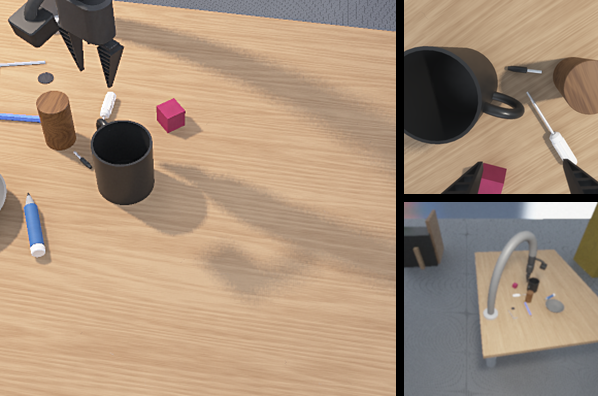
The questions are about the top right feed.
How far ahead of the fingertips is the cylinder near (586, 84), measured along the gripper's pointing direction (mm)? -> I'd say 50 mm.
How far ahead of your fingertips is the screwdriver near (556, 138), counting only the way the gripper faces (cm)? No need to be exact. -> 11 cm forward.
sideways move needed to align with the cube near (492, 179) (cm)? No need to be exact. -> I'd say 4 cm to the left.
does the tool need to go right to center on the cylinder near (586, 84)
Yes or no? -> yes
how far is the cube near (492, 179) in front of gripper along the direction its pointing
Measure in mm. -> About 100 mm along the axis.
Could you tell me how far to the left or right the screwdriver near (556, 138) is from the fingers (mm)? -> Roughly 41 mm to the right.
